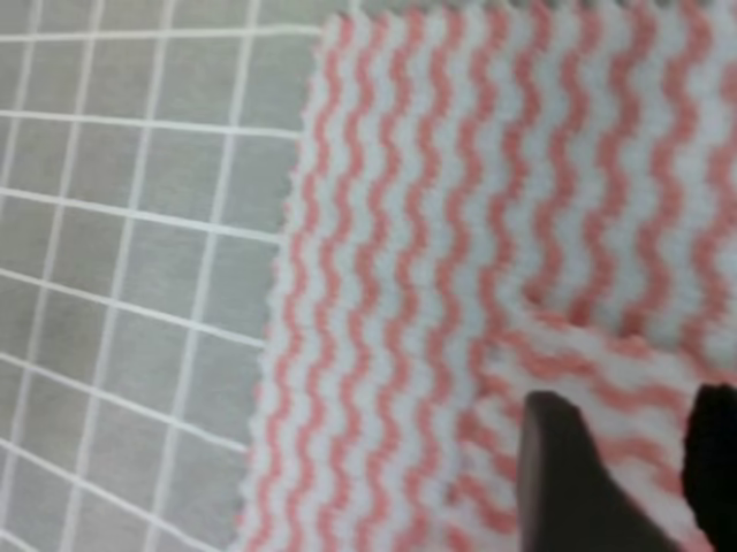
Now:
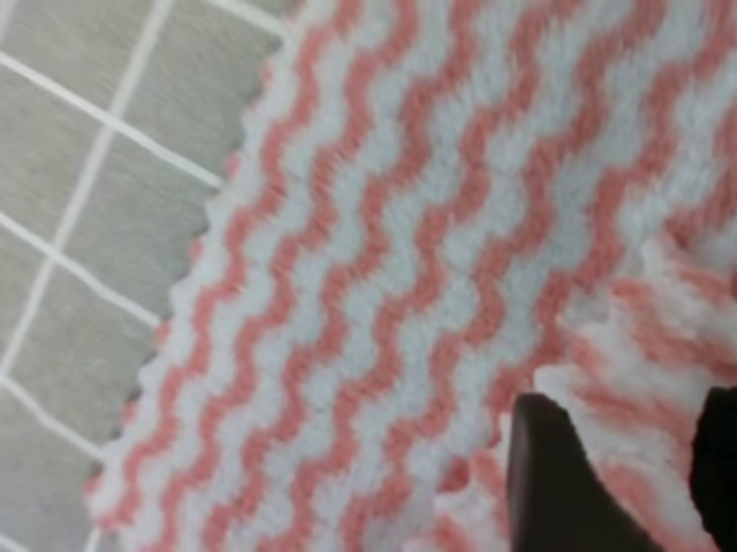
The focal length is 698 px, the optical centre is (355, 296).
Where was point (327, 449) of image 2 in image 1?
[366, 504]
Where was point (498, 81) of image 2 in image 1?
[405, 236]
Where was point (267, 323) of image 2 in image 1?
[310, 428]
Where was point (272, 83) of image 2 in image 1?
[281, 276]
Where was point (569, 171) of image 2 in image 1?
[460, 276]
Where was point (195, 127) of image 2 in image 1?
[243, 317]
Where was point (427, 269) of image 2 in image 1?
[396, 361]
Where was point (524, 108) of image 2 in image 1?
[424, 247]
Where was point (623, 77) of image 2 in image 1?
[472, 213]
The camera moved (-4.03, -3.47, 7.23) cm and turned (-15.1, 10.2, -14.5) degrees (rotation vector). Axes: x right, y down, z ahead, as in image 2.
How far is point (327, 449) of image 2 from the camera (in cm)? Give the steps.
In image 1: (366, 504)
Lens distortion: small
Without the rotation = (366, 504) rotated by (15.1, -10.2, 14.5) degrees = (215, 298)
Shift in y = 298 - 449 = -151 px
Pixels from centre = 298 - 296 = 2 px
Depth = (focal length * move down - pixels from centre * move ahead) / shift = (698 * (-3.47) - 2 * 7.23) / (-151) = (-2422.06 - 14.46) / (-151) = -2436.52 / (-151) = 16.1 cm
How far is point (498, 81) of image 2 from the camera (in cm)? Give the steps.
In image 1: (405, 236)
Lens distortion: small
Without the rotation = (405, 236) rotated by (15.1, -10.2, 14.5) degrees = (319, 43)
Shift in x = 319 - 498 = -179 px
Pixels from centre = 319 - 355 = -36 px
Depth = (focal length * move right - pixels from centre * move ahead) / shift = (698 * (-4.03) - (-36) * 7.23) / (-179) = (-2812.94 - (-260.28)) / (-179) = -2552.66 / (-179) = 14.3 cm
